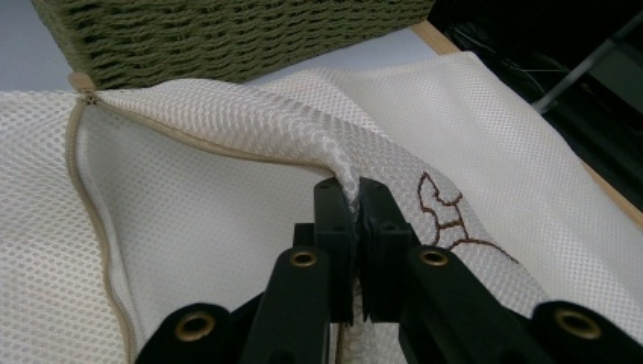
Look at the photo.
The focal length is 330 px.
In this picture, how far from the camera is pixel [167, 223] (inches)?
8.0
How far away from the viewer does pixel [116, 232] sit (inches)?
7.7
How far does the camera sit from pixel [434, 257] (inches)?
2.8
For this image, determine the depth of pixel [15, 348]. [inches]
6.4
I want to know how far pixel [290, 282] is from pixel [62, 305]. [inches]
7.1
How much distance separates the camera from pixel [290, 282] (inches)?
2.5
